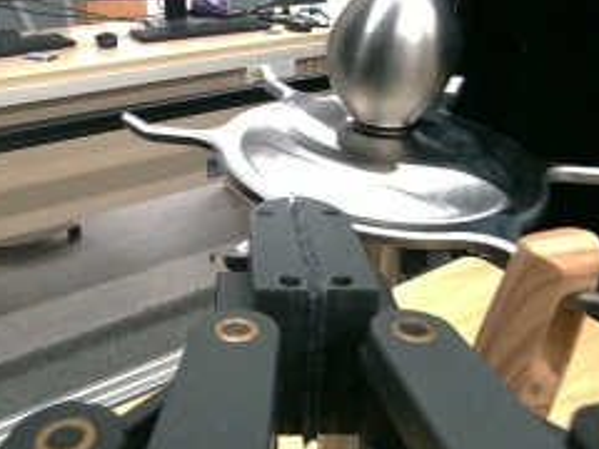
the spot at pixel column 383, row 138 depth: 0.14m.
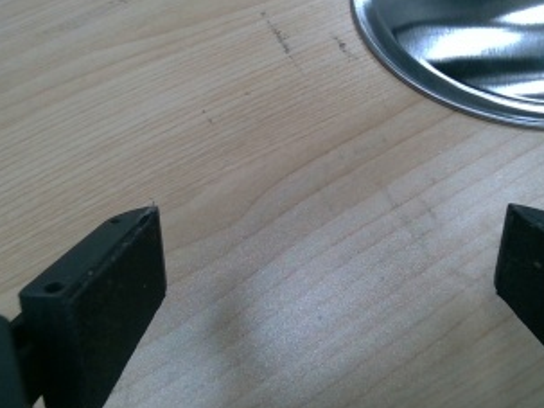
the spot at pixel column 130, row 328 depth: 0.08m.
